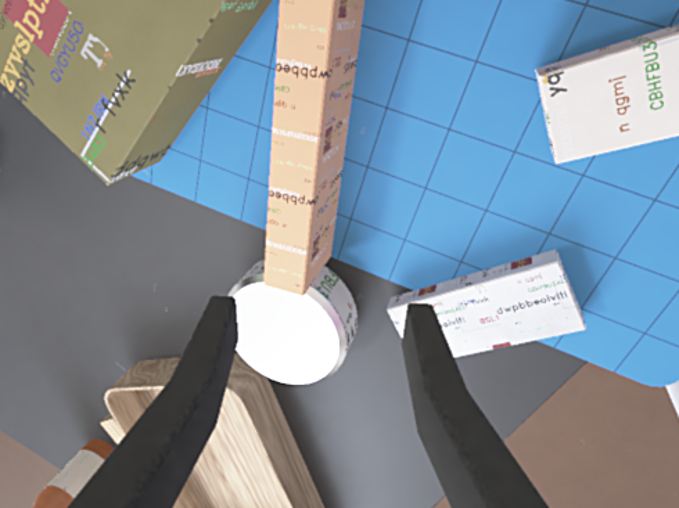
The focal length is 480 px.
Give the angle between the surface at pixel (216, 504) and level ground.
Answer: 0°
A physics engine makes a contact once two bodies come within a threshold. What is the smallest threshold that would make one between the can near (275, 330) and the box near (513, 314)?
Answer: 2.4 cm
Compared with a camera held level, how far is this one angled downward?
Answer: 58°
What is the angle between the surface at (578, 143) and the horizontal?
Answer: 0°
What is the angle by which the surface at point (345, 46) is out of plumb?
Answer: 0°
